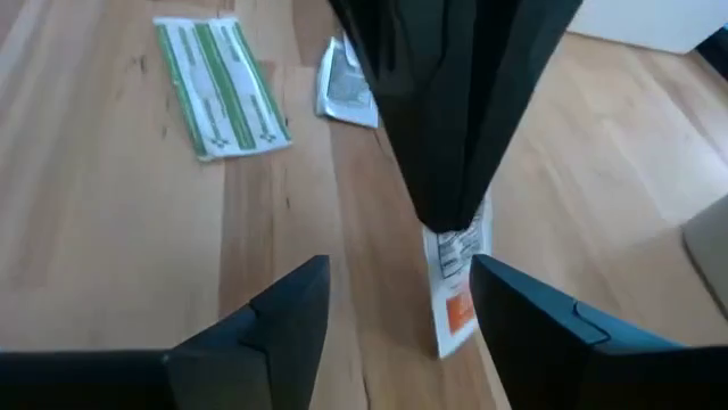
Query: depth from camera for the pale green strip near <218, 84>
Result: The range from the camera to the pale green strip near <218, 84> is 17 centimetres.
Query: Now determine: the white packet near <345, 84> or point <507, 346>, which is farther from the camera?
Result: Between the white packet near <345, 84> and point <507, 346>, the greater distance from the camera belongs to the white packet near <345, 84>.
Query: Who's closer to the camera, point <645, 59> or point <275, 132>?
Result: Between point <645, 59> and point <275, 132>, the one closer to the camera is point <275, 132>.
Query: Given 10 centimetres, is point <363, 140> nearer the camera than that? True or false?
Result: false
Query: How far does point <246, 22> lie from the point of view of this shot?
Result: Point <246, 22> sits 20 centimetres from the camera.
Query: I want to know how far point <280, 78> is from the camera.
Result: From the lens, point <280, 78> is about 18 centimetres away.
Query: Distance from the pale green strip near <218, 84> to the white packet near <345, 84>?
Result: From the white packet near <345, 84> to the pale green strip near <218, 84> it is 6 centimetres.
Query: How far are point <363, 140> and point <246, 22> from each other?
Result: The distance of point <363, 140> from point <246, 22> is about 10 centimetres.
